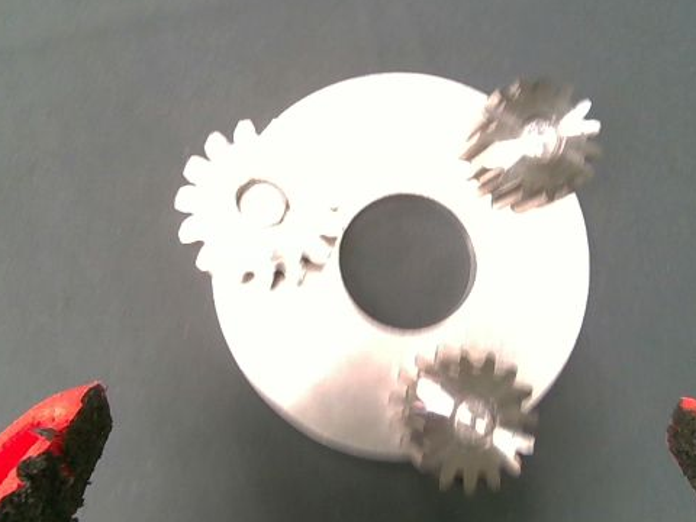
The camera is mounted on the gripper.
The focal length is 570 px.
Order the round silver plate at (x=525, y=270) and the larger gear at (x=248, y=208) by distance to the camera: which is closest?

the larger gear

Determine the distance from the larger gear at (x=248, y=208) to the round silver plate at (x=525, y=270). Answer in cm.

about 10.6 cm

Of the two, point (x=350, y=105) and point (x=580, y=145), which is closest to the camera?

point (x=580, y=145)

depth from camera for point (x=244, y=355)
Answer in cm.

about 19.8 cm

